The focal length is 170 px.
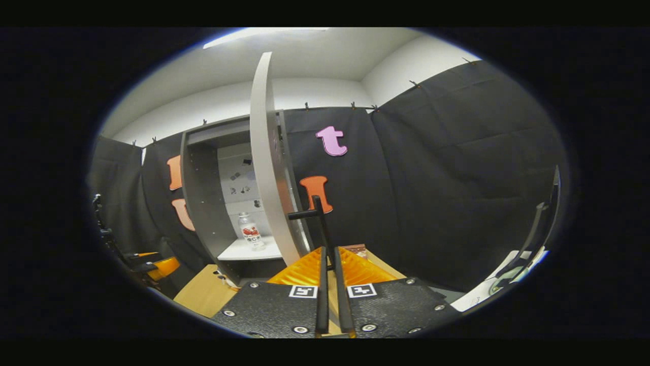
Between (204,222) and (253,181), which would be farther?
(253,181)

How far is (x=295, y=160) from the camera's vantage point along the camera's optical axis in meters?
1.056

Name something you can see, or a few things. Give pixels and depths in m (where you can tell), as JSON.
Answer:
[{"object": "bottle", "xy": [251, 231], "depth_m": 0.622}, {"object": "black door handle", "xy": [319, 215]}]

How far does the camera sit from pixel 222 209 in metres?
0.716

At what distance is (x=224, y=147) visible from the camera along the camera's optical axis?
771mm

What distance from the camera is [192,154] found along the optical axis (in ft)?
1.626

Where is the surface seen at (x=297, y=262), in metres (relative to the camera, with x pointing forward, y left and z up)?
(0.107, 0.021, -0.063)

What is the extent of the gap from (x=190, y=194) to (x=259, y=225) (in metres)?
0.469

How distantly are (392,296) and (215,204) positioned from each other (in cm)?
83.2

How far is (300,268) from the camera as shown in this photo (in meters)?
0.096

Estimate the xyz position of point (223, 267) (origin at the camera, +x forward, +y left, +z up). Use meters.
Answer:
(0.539, 0.470, -0.417)

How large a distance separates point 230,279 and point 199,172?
585 millimetres

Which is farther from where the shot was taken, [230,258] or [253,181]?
[253,181]

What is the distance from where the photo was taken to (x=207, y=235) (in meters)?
0.514

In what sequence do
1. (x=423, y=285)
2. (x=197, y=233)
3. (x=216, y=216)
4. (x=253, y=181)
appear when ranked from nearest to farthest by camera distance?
(x=423, y=285)
(x=197, y=233)
(x=216, y=216)
(x=253, y=181)

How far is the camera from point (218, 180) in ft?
2.419

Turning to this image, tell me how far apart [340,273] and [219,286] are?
918 millimetres

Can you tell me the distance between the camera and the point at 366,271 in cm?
8.7
